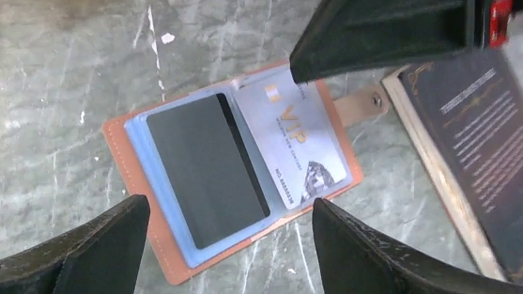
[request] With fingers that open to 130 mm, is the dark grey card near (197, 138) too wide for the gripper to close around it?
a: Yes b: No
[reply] b: No
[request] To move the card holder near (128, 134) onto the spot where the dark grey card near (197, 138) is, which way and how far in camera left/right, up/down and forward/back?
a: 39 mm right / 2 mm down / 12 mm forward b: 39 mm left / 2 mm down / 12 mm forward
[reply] a: 39 mm right / 2 mm down / 12 mm forward
